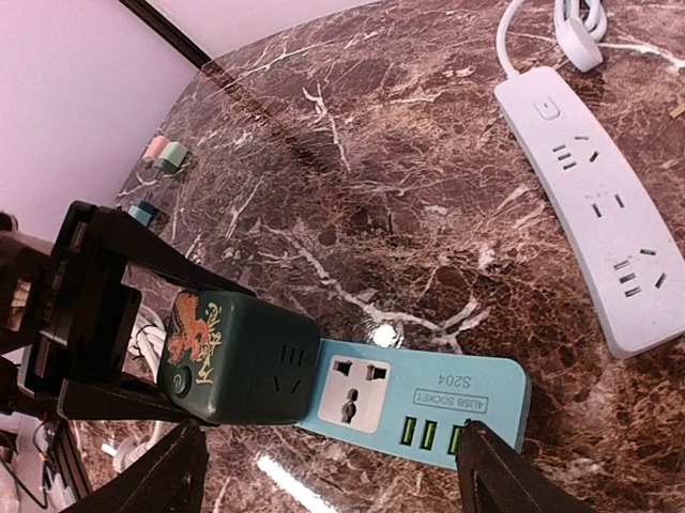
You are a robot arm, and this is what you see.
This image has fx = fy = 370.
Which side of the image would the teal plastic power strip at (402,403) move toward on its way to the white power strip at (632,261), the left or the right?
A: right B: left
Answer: A
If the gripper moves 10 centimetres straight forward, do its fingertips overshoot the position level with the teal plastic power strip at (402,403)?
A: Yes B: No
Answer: A
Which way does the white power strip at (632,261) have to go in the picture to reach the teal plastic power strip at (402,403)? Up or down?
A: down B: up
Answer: A
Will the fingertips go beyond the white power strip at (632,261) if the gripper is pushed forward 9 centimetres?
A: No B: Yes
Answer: B
